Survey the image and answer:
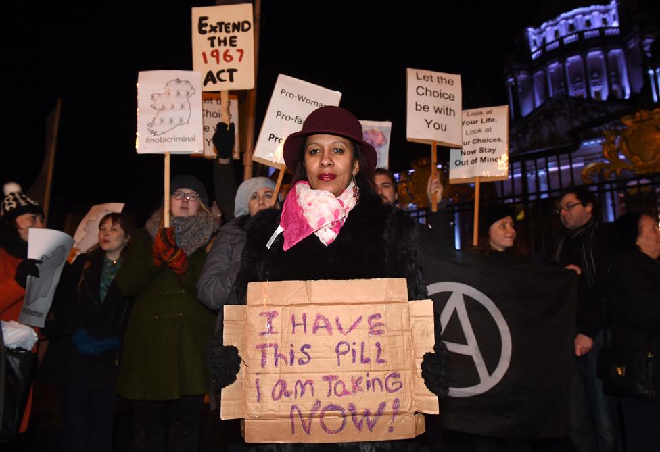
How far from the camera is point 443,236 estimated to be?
4461 millimetres

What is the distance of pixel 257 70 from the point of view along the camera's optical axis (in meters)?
5.48

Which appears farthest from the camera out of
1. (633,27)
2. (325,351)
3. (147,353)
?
(633,27)

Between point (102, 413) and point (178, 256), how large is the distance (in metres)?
1.62

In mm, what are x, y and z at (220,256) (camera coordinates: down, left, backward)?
(181, 649, -3361)

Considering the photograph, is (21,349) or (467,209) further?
(467,209)

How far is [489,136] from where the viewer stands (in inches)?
226

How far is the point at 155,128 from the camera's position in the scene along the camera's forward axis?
437 cm

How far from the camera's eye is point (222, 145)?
14.0 ft

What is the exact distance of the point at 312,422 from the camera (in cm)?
214

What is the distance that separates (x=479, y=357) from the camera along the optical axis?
4.21 meters

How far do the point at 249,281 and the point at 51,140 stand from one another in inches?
225

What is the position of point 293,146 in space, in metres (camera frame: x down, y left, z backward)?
(-0.40, 0.18, -2.87)

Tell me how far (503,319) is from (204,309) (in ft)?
7.34

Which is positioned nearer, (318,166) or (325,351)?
(325,351)

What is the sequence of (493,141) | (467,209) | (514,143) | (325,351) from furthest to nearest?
(514,143) > (467,209) > (493,141) > (325,351)

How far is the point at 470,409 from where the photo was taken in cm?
416

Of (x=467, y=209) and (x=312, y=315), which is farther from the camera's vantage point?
(x=467, y=209)

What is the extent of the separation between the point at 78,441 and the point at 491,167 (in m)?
4.41

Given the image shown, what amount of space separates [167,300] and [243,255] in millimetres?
1712

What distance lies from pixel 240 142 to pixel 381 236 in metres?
4.02

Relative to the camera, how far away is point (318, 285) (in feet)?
7.14

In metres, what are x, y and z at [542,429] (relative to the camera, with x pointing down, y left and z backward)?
(1.48, -1.55, -4.12)
